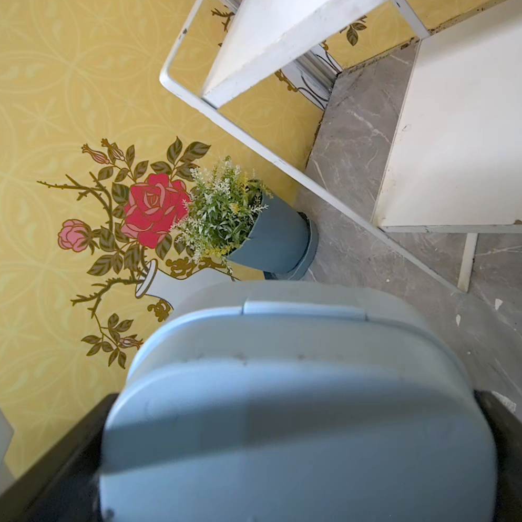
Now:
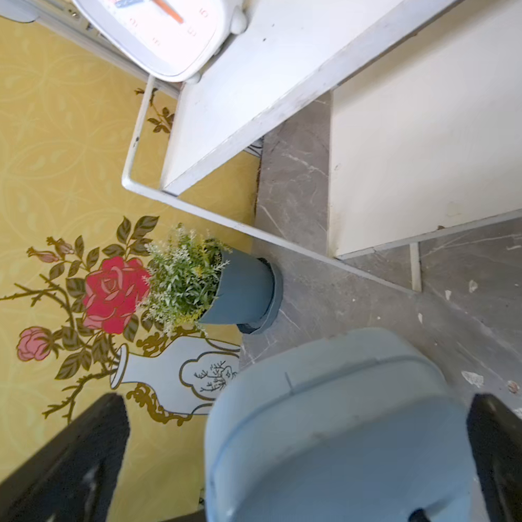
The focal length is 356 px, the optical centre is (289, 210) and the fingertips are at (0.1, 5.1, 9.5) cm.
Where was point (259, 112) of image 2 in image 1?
[327, 0]
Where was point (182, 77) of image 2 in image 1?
out of view
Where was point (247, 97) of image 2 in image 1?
out of view
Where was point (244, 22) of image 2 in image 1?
out of view
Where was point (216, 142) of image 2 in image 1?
[268, 41]
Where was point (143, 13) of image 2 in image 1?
out of view
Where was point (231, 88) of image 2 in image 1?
out of view
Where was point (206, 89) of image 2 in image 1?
out of view
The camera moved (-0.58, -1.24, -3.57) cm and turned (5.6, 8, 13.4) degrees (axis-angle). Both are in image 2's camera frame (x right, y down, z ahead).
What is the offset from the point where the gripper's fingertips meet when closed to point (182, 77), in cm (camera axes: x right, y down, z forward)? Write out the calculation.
In image 1: out of view, so can't triangulate
Estimated depth ≈ 24.2 cm
Right of the camera ≈ -7.3 cm
Down from the camera ≈ -8.5 cm
Offset = (right, down, depth) - fingertips = (-7.3, -8.5, 24.2) - (0.1, 5.1, 9.5) = (-7.4, -13.6, 14.7) cm
Between the fingers? no
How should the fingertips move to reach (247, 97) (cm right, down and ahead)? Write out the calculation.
In image 1: out of view, so can't triangulate
Estimated depth ≈ 18.2 cm
Right of the camera ≈ -2.1 cm
Down from the camera ≈ -5.4 cm
Offset = (right, down, depth) - fingertips = (-2.1, -5.4, 18.2) - (0.1, 5.1, 9.5) = (-2.2, -10.5, 8.7) cm
Between the fingers? no
